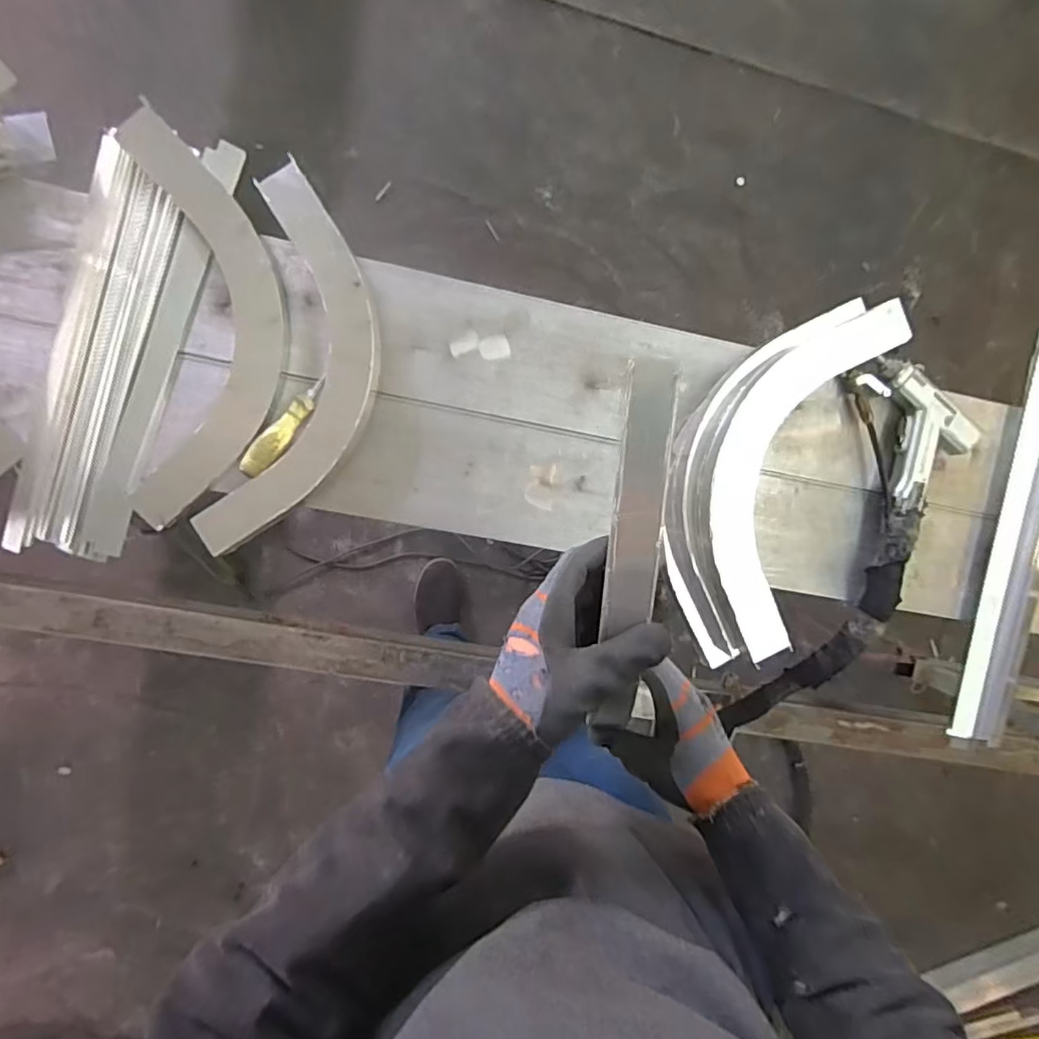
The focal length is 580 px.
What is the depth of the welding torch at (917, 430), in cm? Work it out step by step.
Endpoints: (874, 358), (923, 510)
True size ~ 20.6 cm
Size in pixels = sqrt((923 - 874)**2 + (510 - 358)**2) = 160 px
Distance = focal length * true size / size in pixels = 580 * 20.6 / 160 = 74.7 cm
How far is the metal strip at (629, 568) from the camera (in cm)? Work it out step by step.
Endpoints: (654, 358), (622, 728)
True size ~ 22.7 cm
Size in pixels = sqrt((654 - 622)**2 + (728 - 358)**2) = 371 px
Distance = focal length * true size / size in pixels = 580 * 22.7 / 371 = 35.5 cm
